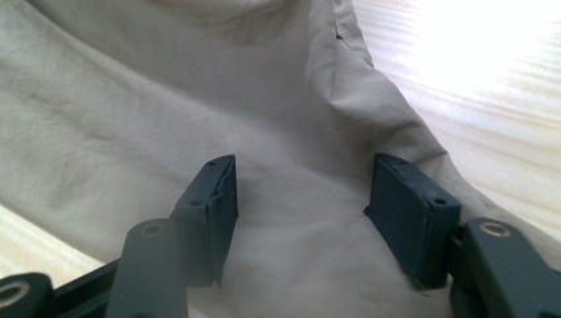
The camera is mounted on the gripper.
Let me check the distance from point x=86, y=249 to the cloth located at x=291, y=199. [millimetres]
66 mm
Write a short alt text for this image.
Robot gripper over wrinkled grey-brown fabric
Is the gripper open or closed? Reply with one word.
Open
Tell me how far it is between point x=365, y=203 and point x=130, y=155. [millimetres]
86 mm
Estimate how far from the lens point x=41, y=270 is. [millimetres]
103 mm
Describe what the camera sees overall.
A rumpled piece of grey-brown fabric is spread over a pale surface with a wood grain. Two dark gripper fingers reach in from the bottom of the view, with a gap between them. Bright light washes out the upper right corner.
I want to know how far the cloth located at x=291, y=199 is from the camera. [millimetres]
96 mm
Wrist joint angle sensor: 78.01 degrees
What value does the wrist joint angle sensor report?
78.01 degrees
